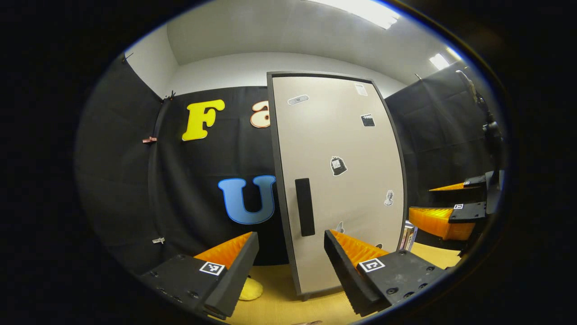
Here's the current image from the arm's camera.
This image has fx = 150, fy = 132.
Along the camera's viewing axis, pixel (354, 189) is 33.6 centimeters out.
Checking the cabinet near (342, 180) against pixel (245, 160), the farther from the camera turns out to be pixel (245, 160).
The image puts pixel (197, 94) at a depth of 80.8 centimeters.
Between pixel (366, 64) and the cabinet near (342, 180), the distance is 217.5 centimeters.
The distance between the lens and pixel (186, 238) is 63.4 centimeters.
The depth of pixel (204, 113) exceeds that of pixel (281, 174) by 45.7 centimeters.
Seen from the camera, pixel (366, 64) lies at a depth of 134.8 centimeters.
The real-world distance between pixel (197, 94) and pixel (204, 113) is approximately 24.2 centimeters.
